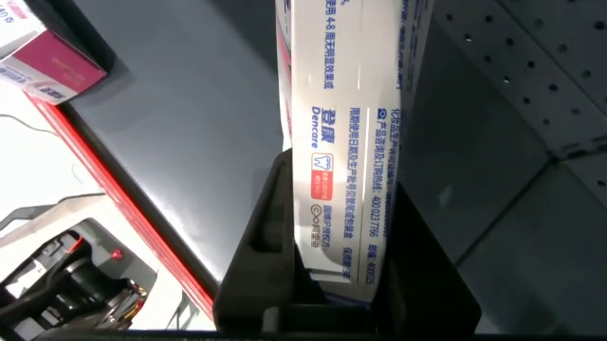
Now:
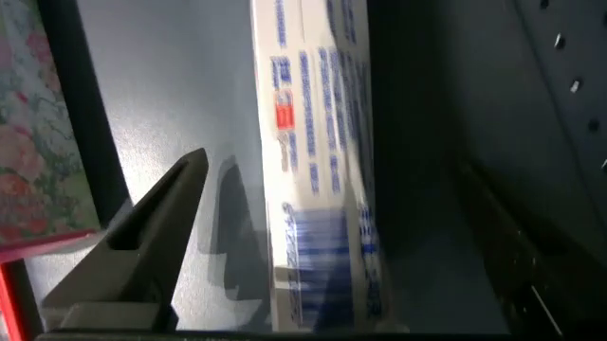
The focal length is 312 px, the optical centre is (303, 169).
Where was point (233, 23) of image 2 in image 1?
out of view
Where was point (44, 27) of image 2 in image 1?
out of view
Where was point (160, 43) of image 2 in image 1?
out of view
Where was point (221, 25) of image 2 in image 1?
out of view
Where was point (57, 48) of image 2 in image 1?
out of view
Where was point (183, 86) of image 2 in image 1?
out of view
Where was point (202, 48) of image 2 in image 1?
out of view
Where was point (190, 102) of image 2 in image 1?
out of view
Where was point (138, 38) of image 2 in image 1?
out of view
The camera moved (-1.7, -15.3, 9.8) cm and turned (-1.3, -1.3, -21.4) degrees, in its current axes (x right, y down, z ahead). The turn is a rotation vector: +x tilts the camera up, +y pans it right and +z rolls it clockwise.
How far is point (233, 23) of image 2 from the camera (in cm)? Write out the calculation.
In image 1: out of view, so can't triangulate
Depth by eye ≈ 15.3 cm
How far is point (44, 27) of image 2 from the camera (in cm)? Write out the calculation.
In image 1: out of view, so can't triangulate
Depth by eye ≈ 14.5 cm
